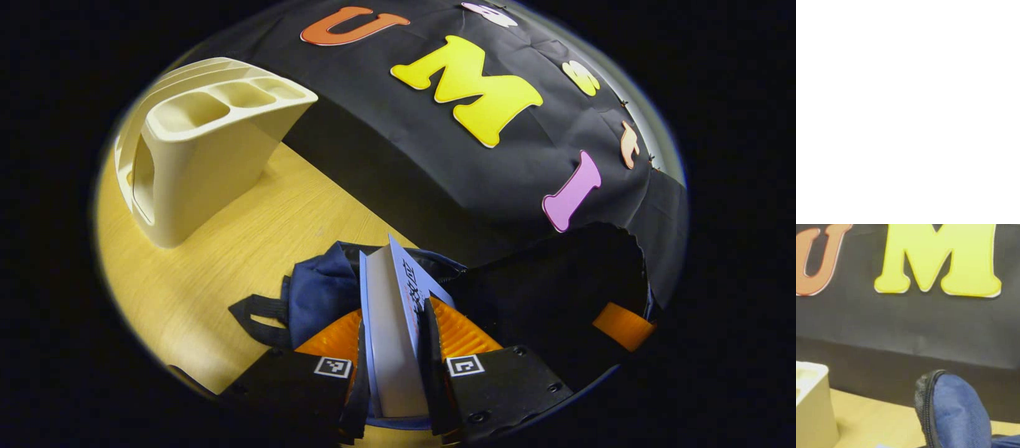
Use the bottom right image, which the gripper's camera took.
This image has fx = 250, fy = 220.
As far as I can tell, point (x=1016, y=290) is 0.50 m from the camera.
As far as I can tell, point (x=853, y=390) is 0.79 m from the camera.
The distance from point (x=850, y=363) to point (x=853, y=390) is 0.10 m.
